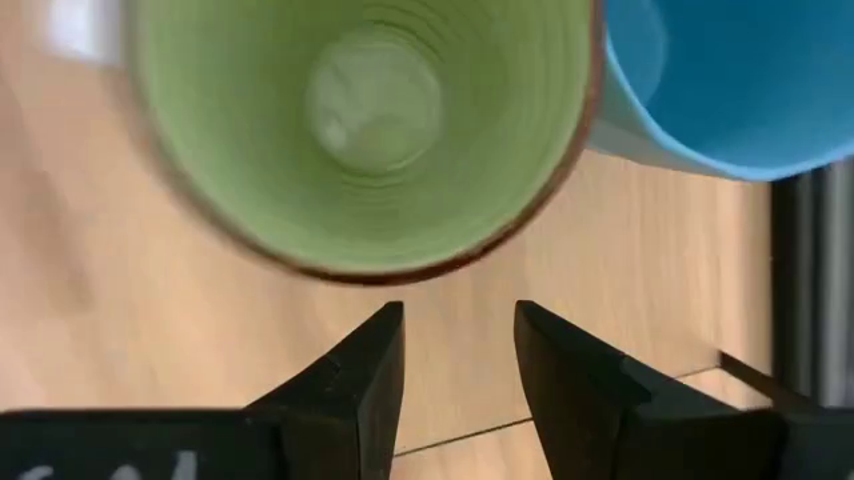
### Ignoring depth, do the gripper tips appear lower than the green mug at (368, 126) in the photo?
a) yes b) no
a

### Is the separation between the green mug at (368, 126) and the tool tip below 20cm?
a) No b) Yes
b

